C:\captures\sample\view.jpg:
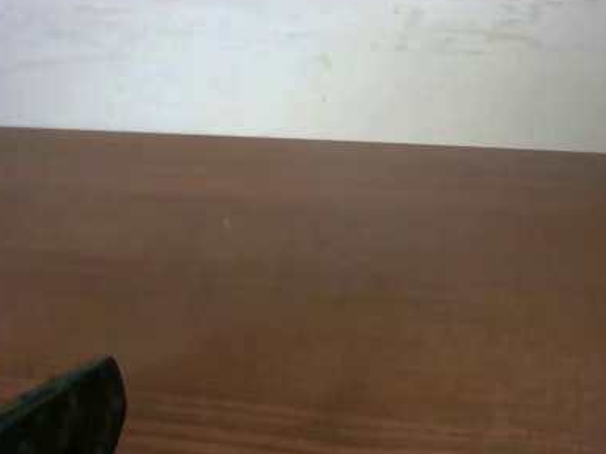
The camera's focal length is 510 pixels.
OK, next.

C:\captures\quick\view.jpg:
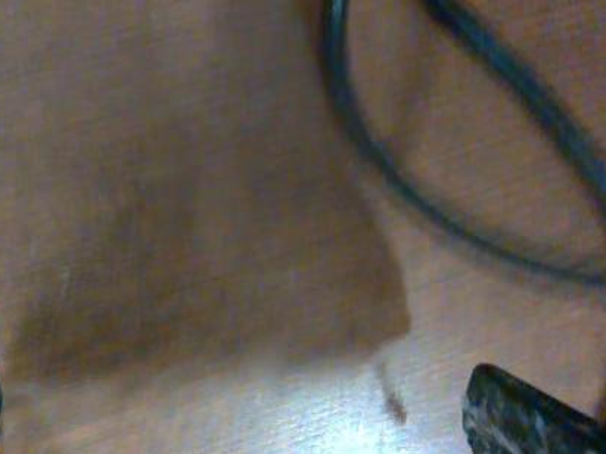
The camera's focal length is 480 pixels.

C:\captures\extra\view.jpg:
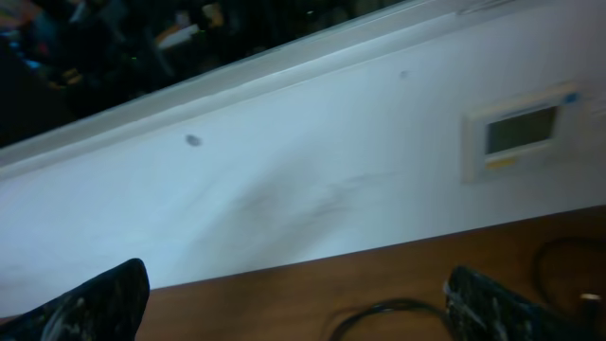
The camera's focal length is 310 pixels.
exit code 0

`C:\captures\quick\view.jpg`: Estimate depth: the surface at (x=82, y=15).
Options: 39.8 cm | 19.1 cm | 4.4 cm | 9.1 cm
9.1 cm
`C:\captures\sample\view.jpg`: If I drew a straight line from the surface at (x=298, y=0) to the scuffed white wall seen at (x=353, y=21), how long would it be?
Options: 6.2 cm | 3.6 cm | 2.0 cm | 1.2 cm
6.2 cm
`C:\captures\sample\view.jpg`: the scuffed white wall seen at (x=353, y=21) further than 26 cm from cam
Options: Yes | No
Yes
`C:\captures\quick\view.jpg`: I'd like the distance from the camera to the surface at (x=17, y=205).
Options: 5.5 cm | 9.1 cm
9.1 cm
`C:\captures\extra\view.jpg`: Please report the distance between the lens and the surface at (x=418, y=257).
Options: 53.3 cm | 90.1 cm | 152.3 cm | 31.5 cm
53.3 cm
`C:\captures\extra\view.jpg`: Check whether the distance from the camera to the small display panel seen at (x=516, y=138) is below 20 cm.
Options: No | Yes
No
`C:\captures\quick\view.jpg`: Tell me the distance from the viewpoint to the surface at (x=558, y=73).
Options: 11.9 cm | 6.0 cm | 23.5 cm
11.9 cm
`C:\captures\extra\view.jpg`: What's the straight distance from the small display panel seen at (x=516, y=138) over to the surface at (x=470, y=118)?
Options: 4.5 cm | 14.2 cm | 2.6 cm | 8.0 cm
8.0 cm
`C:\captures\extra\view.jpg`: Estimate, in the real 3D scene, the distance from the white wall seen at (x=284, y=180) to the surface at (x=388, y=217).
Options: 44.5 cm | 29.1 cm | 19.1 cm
19.1 cm
